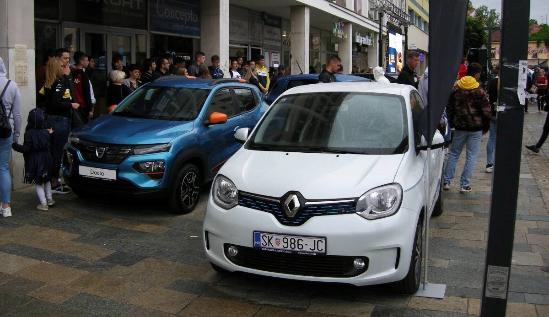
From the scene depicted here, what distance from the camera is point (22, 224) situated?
6328mm

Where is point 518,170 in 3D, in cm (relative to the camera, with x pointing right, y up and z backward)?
(136, -7, -307)

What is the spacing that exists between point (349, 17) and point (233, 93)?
65.2 ft

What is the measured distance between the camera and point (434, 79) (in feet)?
13.0

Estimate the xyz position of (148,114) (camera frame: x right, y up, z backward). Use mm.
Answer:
(-1709, 604, -7465)

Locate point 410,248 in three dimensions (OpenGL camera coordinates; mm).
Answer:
(996, -659, -4027)

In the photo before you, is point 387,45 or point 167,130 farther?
point 387,45

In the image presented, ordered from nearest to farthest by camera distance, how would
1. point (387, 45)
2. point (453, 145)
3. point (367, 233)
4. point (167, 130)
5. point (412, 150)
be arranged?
point (367, 233) → point (412, 150) → point (167, 130) → point (453, 145) → point (387, 45)

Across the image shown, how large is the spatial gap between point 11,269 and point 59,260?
42 cm

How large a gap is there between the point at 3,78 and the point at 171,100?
2130 millimetres

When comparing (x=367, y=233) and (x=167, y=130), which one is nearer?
(x=367, y=233)

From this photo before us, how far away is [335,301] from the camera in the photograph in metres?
4.29

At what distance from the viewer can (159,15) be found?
50.0 feet

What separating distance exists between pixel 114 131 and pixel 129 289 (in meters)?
2.73

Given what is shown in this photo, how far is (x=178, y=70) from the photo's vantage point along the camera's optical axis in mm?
11000

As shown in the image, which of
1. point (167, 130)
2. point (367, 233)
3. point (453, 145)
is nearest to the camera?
point (367, 233)

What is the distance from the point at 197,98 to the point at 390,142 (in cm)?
355

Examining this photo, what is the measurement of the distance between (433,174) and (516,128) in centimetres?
259

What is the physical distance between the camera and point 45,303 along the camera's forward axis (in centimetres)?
423

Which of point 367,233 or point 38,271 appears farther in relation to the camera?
point 38,271

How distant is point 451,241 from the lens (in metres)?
5.79

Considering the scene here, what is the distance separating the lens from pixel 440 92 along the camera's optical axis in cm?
402

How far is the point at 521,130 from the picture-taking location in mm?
2977
